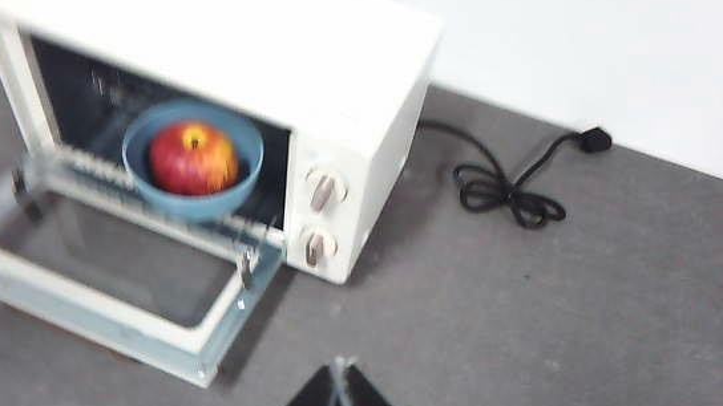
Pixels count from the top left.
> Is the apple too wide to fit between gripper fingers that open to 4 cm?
yes
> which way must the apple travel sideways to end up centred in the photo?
right
